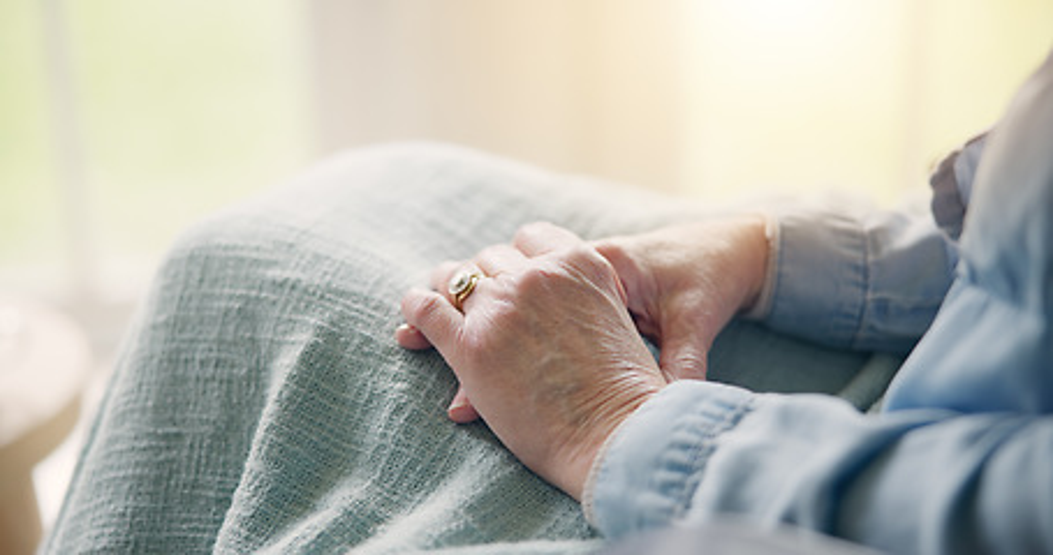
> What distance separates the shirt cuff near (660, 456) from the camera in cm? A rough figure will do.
~78 centimeters
